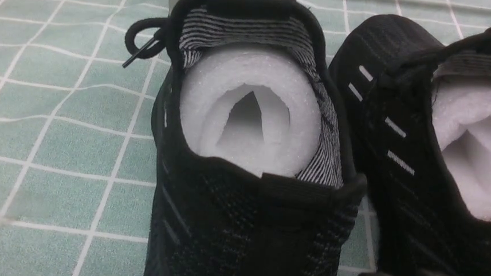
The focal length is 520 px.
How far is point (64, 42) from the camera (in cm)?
40.3
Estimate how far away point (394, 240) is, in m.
0.235
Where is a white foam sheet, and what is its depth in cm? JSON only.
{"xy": [248, 107], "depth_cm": 25.8}
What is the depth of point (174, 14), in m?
0.213
